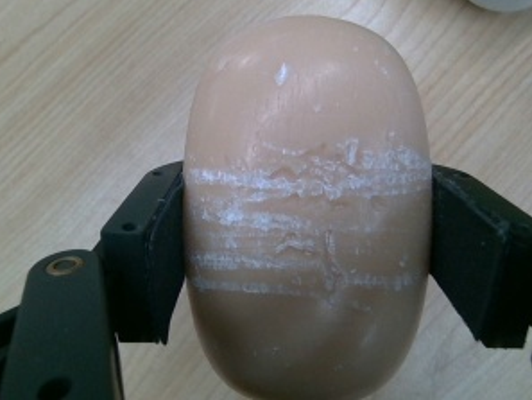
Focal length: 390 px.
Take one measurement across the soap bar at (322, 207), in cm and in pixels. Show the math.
Physical size ≈ 5.3 cm
Edge pixels: (185, 207), (430, 207)
Apparent size = 430 - 185 = 245 px
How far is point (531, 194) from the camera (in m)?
0.16
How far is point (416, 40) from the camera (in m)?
0.16
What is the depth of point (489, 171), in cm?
16.0
